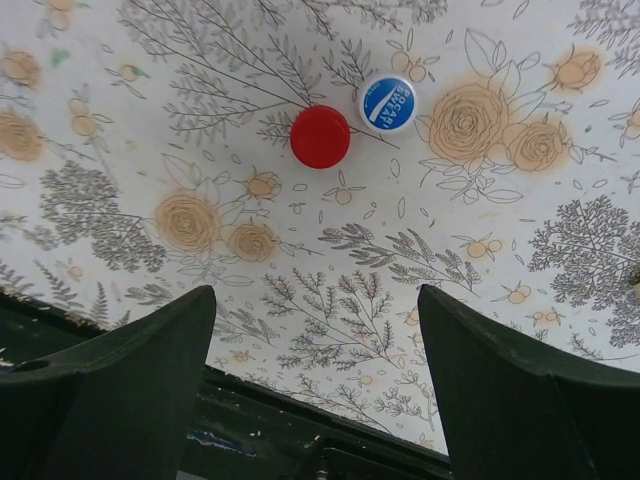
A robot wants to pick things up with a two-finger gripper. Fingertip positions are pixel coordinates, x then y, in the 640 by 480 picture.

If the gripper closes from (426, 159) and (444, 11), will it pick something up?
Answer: No

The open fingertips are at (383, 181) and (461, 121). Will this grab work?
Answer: No

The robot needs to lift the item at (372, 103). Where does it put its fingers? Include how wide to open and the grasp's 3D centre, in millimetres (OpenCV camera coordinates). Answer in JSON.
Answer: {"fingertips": [[347, 132], [429, 69]], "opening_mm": 50, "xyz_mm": [34, -73, 201]}

